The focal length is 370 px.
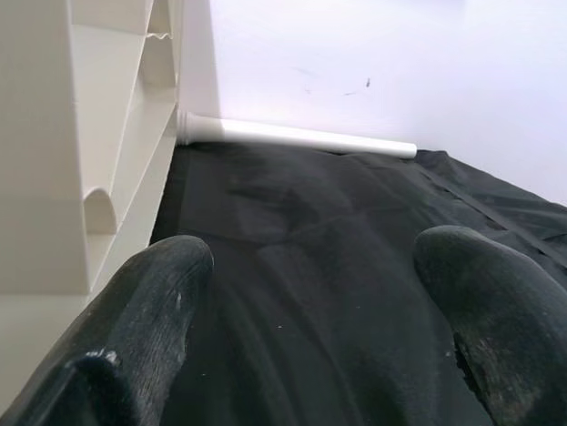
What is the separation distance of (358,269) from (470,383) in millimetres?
223

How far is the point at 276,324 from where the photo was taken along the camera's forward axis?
0.229 metres

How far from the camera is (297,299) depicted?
0.837ft

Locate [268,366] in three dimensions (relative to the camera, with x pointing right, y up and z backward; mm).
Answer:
(-8, -83, -200)

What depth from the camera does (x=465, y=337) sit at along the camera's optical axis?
0.076 m

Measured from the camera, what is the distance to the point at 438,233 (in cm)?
9.3

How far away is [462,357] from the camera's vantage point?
8.0 cm

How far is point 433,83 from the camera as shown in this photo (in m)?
0.598

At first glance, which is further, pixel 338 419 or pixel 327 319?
pixel 327 319

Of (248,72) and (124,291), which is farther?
(248,72)

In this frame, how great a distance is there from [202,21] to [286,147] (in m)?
0.211

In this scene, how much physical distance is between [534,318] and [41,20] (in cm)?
11.5

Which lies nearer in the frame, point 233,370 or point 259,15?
point 233,370

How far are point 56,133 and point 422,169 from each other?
55.2cm

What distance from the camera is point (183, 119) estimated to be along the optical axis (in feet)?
1.725

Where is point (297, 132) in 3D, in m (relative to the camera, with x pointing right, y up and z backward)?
(0.022, 0.128, -0.577)

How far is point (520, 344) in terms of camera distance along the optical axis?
6.4 cm
